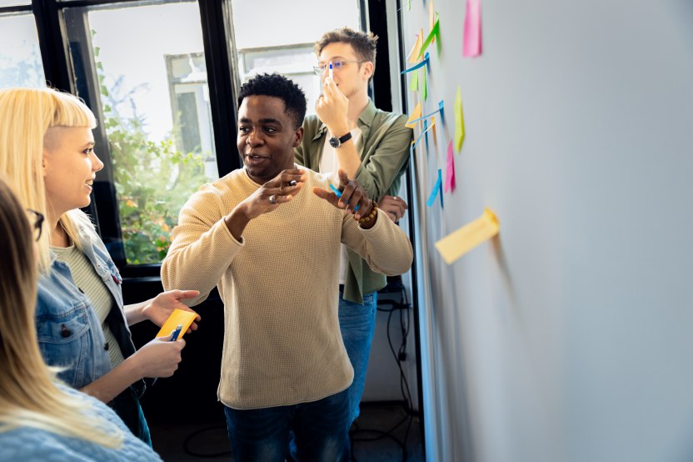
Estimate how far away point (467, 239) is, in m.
0.70
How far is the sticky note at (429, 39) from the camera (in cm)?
107.0
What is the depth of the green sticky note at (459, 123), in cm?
87.5
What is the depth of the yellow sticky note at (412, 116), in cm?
156.4
